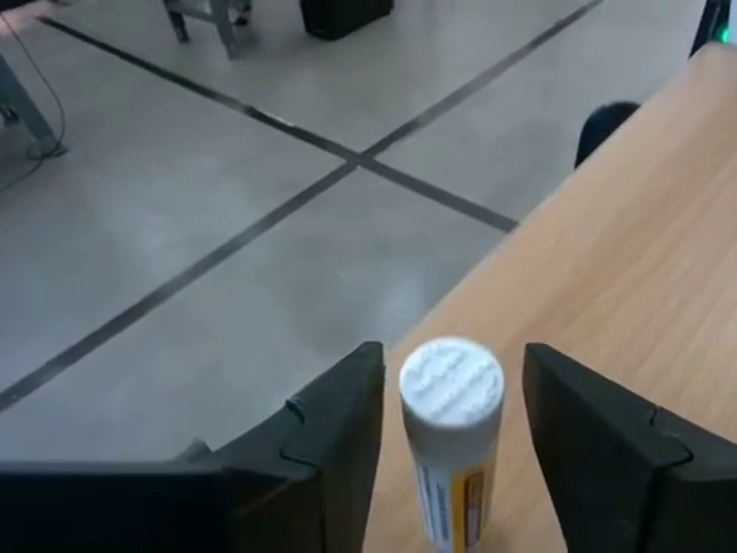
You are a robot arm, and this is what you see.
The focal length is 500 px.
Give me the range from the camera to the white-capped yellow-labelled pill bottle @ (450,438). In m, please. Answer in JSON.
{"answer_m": 0.08}
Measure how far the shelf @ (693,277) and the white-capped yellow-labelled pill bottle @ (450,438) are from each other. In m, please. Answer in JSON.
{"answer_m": 0.15}
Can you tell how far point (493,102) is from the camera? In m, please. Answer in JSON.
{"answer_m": 2.30}
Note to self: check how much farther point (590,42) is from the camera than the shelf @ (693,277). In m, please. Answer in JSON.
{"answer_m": 2.46}
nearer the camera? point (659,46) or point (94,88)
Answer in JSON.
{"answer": "point (659,46)"}
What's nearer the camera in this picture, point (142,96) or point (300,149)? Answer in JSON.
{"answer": "point (300,149)"}
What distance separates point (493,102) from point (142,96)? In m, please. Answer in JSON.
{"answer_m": 1.90}
